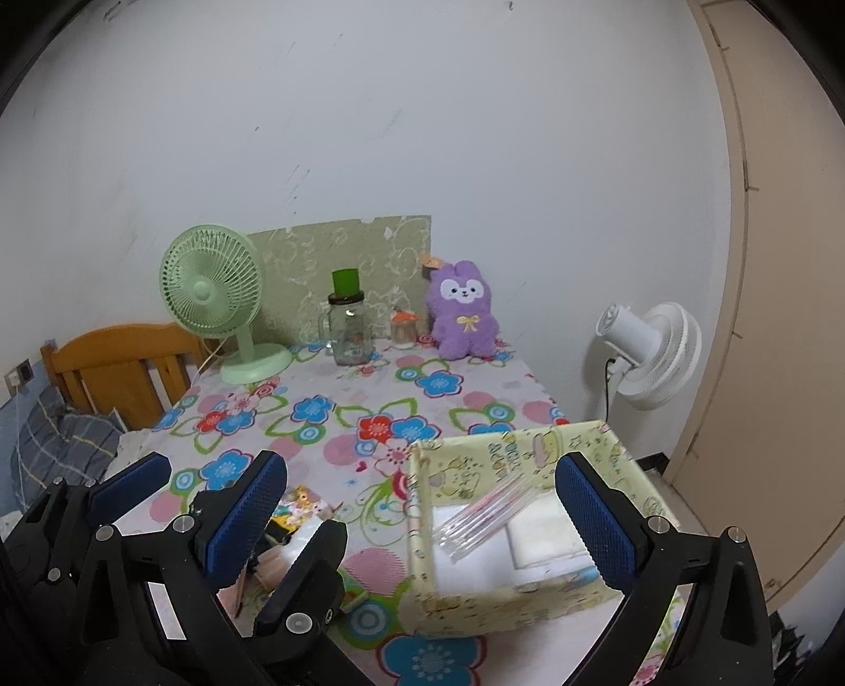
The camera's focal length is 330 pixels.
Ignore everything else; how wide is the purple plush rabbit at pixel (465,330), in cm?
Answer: 11.8 centimetres.
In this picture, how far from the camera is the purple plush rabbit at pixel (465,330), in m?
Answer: 0.626 metres.
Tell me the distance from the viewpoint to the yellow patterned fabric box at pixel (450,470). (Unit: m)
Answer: 0.287 metres.
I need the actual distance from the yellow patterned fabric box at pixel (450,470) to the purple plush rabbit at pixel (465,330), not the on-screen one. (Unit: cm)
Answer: 38.0 centimetres.
